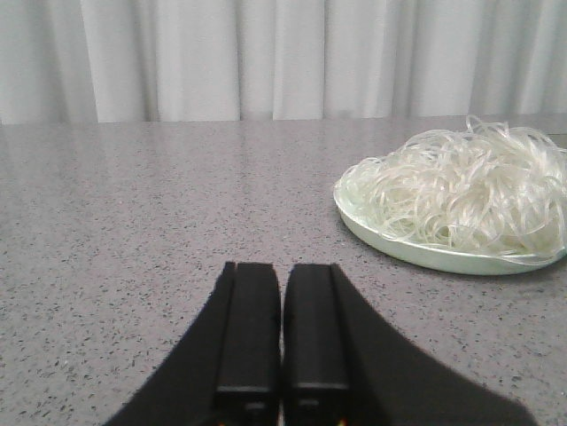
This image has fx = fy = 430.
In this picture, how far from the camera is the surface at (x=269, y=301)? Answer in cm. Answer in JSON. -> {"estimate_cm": 9.7}
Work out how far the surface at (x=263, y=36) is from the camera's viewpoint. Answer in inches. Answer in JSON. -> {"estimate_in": 26.2}
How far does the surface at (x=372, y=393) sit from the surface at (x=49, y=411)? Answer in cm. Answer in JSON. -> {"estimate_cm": 17.8}
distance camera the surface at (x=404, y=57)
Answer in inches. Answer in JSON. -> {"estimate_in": 27.7}
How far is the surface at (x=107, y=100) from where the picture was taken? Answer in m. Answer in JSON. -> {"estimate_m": 0.675}
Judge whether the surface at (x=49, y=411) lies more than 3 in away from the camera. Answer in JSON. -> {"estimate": true}
